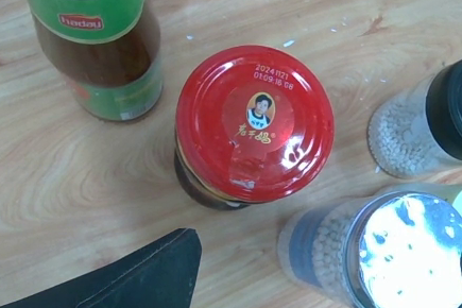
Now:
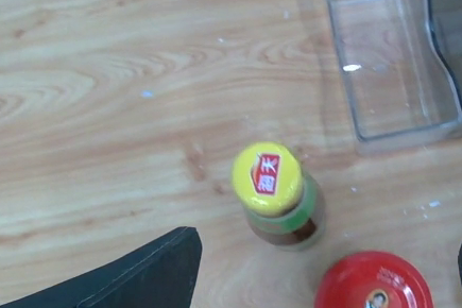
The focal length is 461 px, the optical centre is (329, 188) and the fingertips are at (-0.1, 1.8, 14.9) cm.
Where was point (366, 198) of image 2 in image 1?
[207, 46]
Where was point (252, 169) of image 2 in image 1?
out of view
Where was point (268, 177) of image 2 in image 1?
out of view
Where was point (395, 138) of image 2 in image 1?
out of view
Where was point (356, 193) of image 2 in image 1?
[193, 42]
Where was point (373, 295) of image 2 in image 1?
[255, 100]
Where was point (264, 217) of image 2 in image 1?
out of view
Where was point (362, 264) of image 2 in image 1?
[231, 64]
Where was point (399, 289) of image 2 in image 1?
[285, 88]
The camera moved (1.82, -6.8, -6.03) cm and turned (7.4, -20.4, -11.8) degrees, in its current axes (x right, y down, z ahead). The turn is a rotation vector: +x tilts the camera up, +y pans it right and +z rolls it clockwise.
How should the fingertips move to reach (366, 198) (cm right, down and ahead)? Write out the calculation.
Match in image 1: (207, 46)
Lens distortion: small
Without the rotation = (207, 46) rotated by (-7.4, 20.4, 11.8) degrees = (398, 107)
Disparity in y = 107 - 198 = -91 px
Pixels from centre = 107 - 188 = -81 px
Depth = (focal length × move down - pixels from centre × move ahead) / disparity = (461 × (-6.8) - (-81) × (-6.03)) / (-91) = (-3134.8 - 488.43) / (-91) = -3623.23 / (-91) = 39.8 cm
Right of the camera = (x - centre x) × depth / focal length = (366 - 329) × 39.8 / 461 = 3.2 cm
Down from the camera = (y - centre y) × depth / focal length = (198 - 188) × 39.8 / 461 = 0.9 cm
Offset = (right, down, depth) - fingertips = (3.2, 0.9, 39.8) - (-0.1, 1.8, 14.9) = (3.3, -0.9, 24.9) cm
Would the fingertips close on that exact spot? no
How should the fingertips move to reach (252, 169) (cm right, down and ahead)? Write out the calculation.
Match in image 1: out of view, so can't triangulate
Depth by eye ≈ 20.6 cm
Right of the camera = (x - centre x) × depth / focal length = (252 - 329) × 20.6 / 461 = -3.4 cm
Down from the camera = (y - centre y) × depth / focal length = (169 - 188) × 20.6 / 461 = -0.8 cm
Offset = (right, down, depth) - fingertips = (-3.4, -0.8, 20.6) - (-0.1, 1.8, 14.9) = (-3.3, -2.6, 5.7) cm
Would the fingertips close on that exact spot? no
